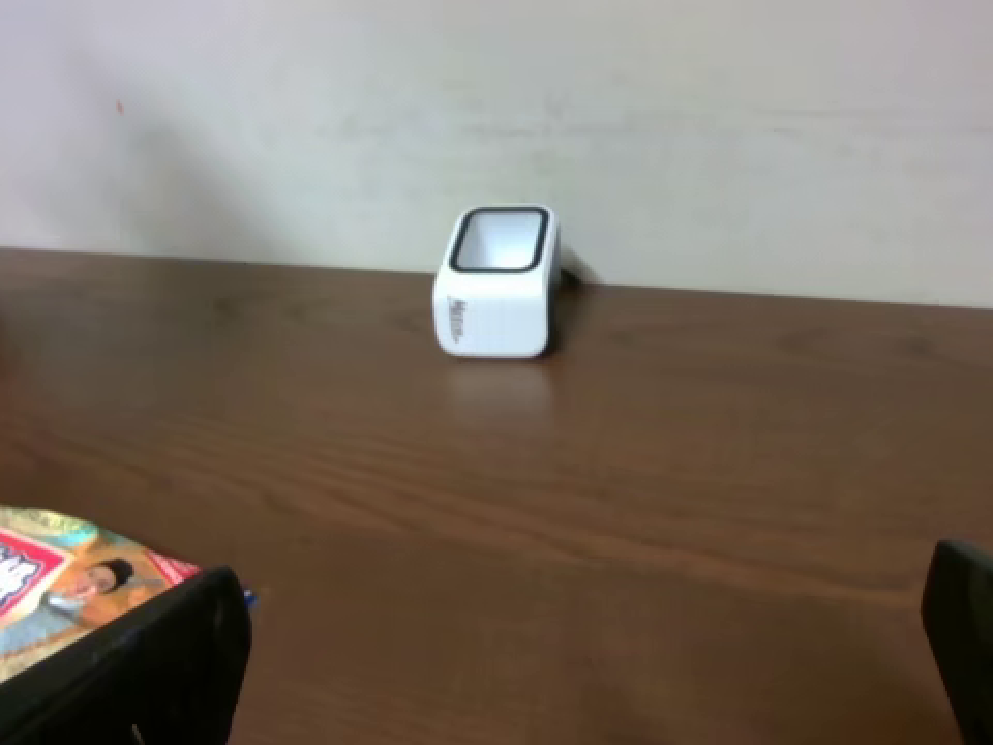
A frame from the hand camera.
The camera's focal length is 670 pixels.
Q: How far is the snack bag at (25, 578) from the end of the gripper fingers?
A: 12.5 inches.
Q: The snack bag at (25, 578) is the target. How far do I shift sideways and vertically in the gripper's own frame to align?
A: Left: 9.5 inches; down: 5.3 inches.
